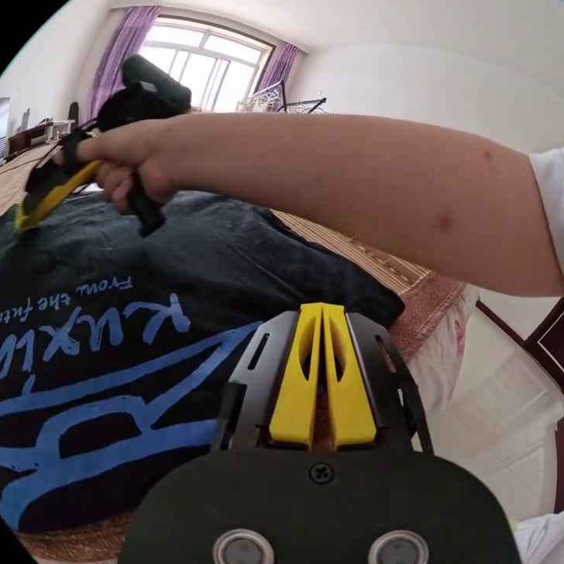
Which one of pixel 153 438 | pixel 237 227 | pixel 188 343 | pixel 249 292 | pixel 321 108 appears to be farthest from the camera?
pixel 321 108

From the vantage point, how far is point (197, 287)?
0.731 feet

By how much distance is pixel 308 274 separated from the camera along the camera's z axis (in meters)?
0.29

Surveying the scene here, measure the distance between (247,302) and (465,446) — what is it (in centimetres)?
178.0

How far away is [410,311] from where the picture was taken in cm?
28.4

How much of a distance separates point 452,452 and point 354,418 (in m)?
1.67

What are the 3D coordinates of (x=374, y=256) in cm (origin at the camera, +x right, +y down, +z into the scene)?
(18.3, -5.6, 41.4)

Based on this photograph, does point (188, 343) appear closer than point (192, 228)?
Yes

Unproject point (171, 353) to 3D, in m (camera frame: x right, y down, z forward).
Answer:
(-0.087, 0.052, 0.155)

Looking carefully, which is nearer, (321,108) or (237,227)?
(237,227)

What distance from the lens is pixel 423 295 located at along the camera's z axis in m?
0.33

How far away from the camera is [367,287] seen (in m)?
0.28

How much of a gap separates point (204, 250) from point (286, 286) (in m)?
0.12

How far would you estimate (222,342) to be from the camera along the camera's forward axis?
176mm

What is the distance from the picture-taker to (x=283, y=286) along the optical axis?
259mm

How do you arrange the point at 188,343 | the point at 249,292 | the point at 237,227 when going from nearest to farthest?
the point at 188,343, the point at 249,292, the point at 237,227

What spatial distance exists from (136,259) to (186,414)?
7.58 inches

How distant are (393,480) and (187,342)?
0.553 feet

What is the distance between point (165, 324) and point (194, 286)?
0.06 meters

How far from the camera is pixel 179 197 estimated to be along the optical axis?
0.42m

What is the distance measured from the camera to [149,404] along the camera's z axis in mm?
117

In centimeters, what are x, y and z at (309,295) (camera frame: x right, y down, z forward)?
(3.1, 1.5, 25.3)

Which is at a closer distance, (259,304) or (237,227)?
(259,304)
